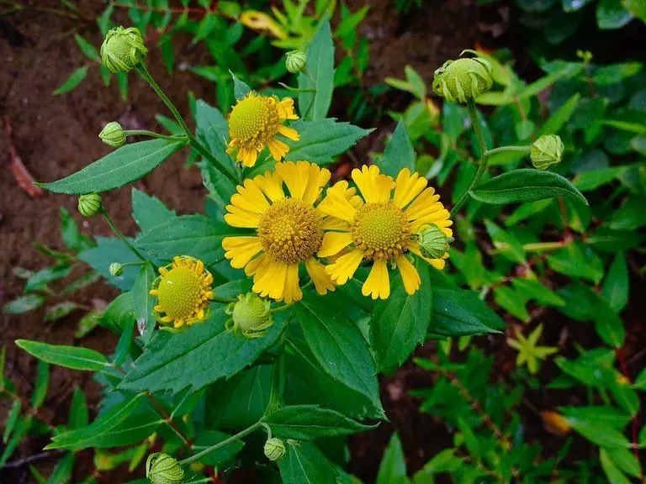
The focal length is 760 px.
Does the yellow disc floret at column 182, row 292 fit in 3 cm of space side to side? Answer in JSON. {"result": true}
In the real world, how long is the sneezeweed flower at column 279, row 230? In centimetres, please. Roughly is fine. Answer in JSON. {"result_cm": 4}
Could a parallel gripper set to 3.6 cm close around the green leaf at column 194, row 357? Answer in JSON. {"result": true}
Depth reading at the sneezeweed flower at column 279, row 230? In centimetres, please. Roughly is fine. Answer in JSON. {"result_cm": 20}
